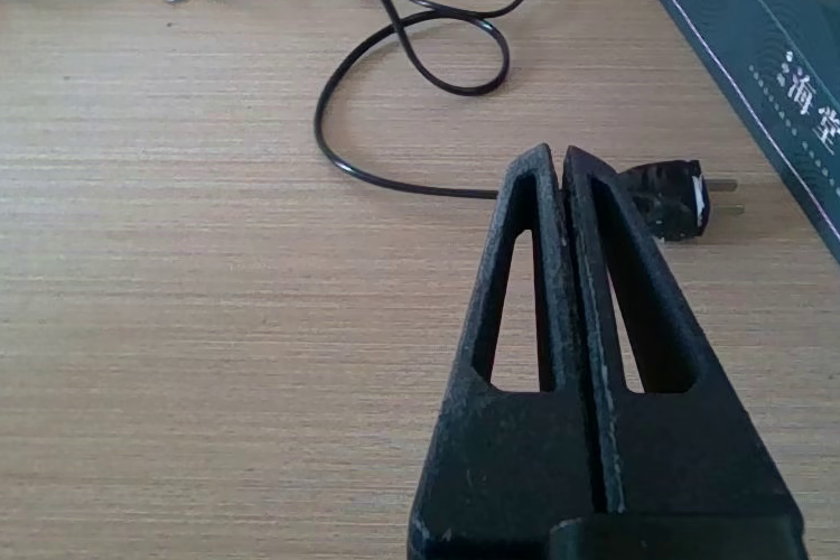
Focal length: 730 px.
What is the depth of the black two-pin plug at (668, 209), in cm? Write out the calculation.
Actual size ≈ 3.2 cm
Opposite edges: (659, 162), (675, 241)
Size in pixels = sqrt((675 - 659)^2 + (241 - 162)^2) = 81 px
Depth = focal length * actual size / size in pixels = 730 * 3.2 / 81 = 28.8 cm
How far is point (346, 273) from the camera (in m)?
0.281
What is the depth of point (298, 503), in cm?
22.0
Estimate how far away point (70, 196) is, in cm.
30.9
